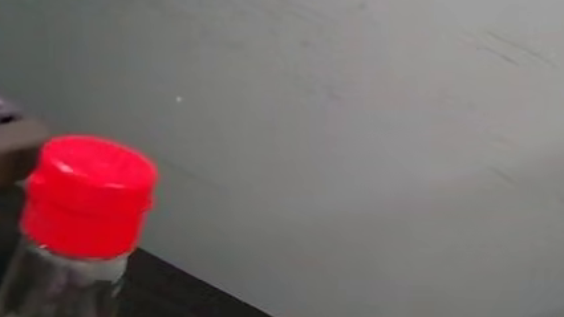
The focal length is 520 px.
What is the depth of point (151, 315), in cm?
35.0
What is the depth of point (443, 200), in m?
0.660
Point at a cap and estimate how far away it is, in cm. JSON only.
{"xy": [90, 186], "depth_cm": 13.2}
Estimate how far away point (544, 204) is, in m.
0.635
